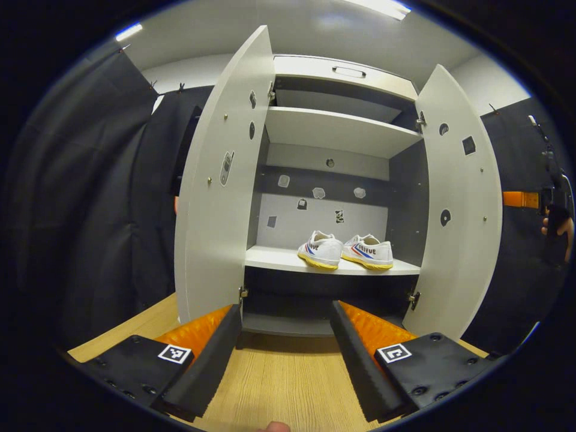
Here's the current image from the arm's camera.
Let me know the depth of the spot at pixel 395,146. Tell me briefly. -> The distance between the lens and the spot at pixel 395,146 is 616 mm.
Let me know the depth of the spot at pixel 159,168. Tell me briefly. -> The distance between the lens and the spot at pixel 159,168 is 802 mm.
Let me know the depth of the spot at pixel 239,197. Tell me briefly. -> The distance between the lens and the spot at pixel 239,197 is 358 mm.
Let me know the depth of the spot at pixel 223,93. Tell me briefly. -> The distance between the lens and the spot at pixel 223,93 is 192 mm.
